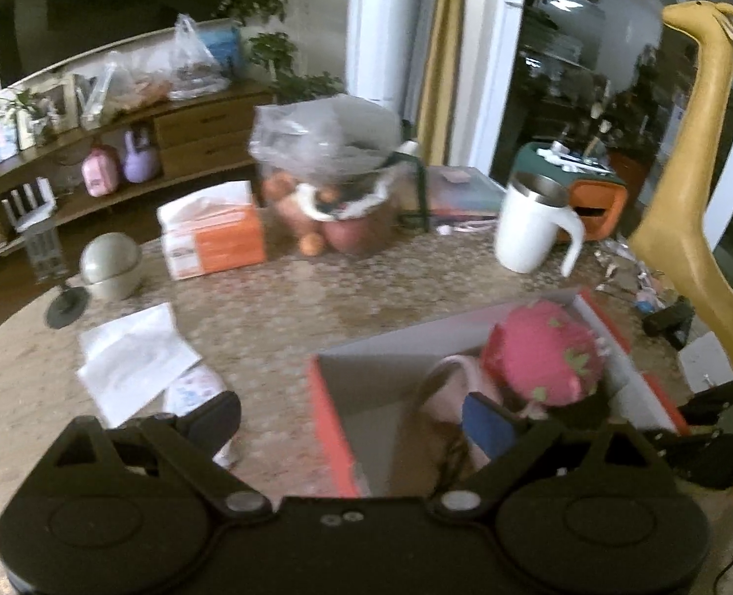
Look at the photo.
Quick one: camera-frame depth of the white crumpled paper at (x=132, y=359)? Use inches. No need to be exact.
Looks like 13 in.
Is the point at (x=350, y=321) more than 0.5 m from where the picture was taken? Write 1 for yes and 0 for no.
0
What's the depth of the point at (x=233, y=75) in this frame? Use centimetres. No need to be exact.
The depth is 138 cm.
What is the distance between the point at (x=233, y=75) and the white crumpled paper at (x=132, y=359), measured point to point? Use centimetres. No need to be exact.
About 156 cm.
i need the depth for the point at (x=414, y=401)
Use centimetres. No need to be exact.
That's 32 cm.
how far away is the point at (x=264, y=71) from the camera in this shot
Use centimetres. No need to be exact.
141 cm or so.
